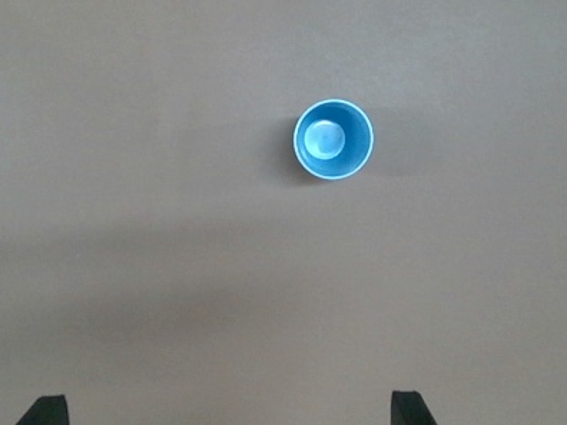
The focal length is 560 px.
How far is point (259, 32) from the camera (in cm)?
63.7
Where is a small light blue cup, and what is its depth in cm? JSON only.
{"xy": [335, 135], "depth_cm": 63.1}
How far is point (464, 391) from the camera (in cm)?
68.5
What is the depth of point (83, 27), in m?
0.64
